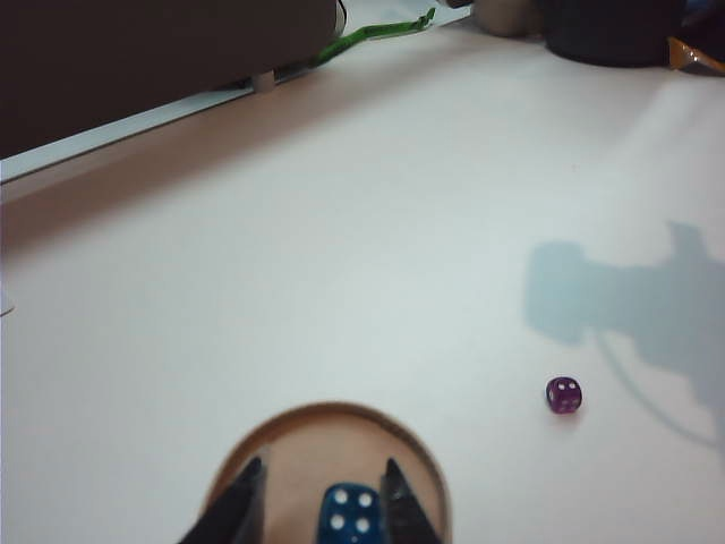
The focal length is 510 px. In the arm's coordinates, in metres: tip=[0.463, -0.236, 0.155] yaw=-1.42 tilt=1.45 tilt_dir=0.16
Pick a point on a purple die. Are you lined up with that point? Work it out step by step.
Purple die: at (562, 390)
Spot straight below the gripper: (327, 501)
Gap right in the image: about 0.084 m
Gap up in the image: about 0.102 m
Image right, in the arm's axes = (cos(yaw), sin(yaw)) = (cos(-1.42), sin(-1.42)) = (0.150, -0.989)
Image up, in the arm's axes = (-sin(yaw), cos(yaw)) = (0.989, 0.150)
Move = gap right * image right + gap up * image up = 0.084 * (0.150, -0.989) + 0.102 * (0.989, 0.150) = (0.113, -0.068) m
Goal = tip + move = (0.463, -0.236) + (0.113, -0.068) = (0.576, -0.304) m
Length of the move = sqrt(0.113^2 + (-0.068)^2) = 0.132 m
Lined up (within 0.02 m)? 0.132 >= 0.02, so no
